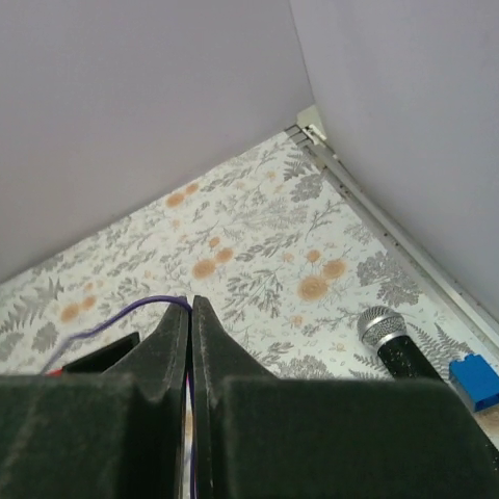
depth of the blue brick
A: 15.1 in
B: 3.5 in
C: 7.3 in
D: 31.3 in
A
Tell me if the blue brick is wider than 2 in.
A: Yes
B: No
B
